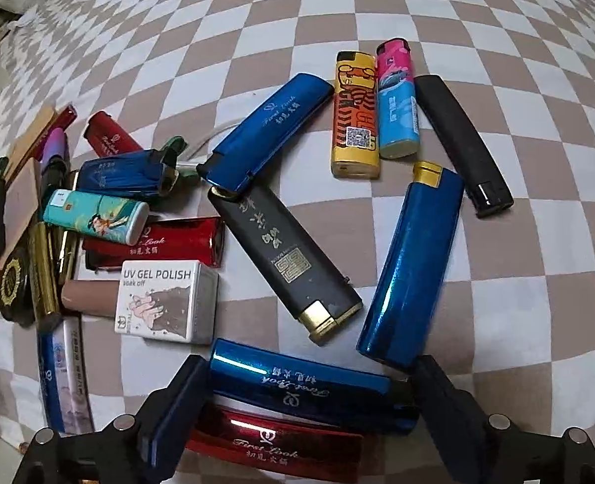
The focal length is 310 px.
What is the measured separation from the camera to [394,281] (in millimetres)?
106

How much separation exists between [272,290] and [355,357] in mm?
42

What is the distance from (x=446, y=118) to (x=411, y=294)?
0.281ft

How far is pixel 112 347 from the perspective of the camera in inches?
4.87

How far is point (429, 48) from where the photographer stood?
152 millimetres

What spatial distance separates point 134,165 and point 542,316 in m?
0.20

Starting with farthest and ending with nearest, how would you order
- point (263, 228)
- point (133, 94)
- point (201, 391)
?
point (133, 94)
point (263, 228)
point (201, 391)

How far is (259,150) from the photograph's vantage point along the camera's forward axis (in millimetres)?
127

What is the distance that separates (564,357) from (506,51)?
195mm

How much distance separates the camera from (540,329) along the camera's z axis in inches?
3.79

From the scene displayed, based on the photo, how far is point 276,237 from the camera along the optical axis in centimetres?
11.8

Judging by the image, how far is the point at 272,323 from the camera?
117 mm

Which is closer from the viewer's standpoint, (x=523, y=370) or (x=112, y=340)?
(x=523, y=370)

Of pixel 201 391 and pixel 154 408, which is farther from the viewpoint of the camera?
pixel 201 391

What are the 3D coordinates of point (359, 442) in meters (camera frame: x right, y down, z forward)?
(0.022, 0.070, 0.090)

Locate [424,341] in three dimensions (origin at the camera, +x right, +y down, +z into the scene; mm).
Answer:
(46, 35, 100)

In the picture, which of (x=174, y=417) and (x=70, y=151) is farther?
(x=70, y=151)

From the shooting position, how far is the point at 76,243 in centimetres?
14.5

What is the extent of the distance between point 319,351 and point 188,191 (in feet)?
0.31

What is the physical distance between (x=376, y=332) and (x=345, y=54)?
5.57 inches

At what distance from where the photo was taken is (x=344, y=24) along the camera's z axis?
0.544 feet

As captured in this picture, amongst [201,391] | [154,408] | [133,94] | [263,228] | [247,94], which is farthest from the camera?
[133,94]

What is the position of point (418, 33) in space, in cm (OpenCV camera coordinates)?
(7.6, -14.1, 15.7)
